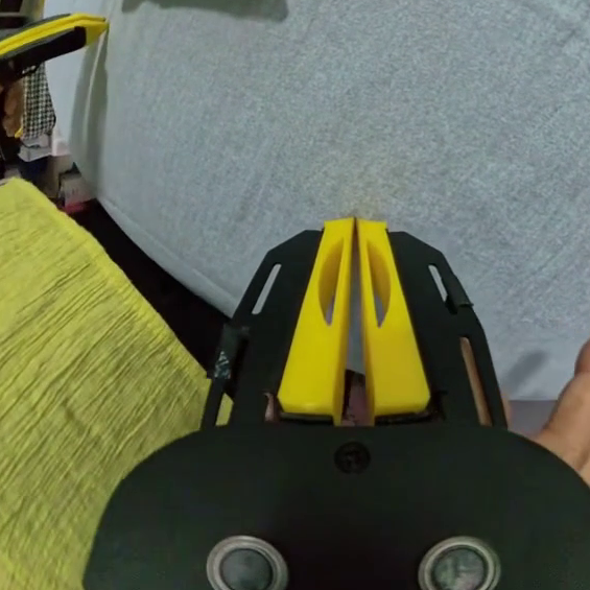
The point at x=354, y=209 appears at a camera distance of 29.0cm.
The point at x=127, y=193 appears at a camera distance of 46.1cm.
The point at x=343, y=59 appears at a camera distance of 21.6cm.
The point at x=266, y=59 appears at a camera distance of 24.7cm.
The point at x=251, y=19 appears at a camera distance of 23.0cm.
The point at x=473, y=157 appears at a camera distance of 20.9cm.
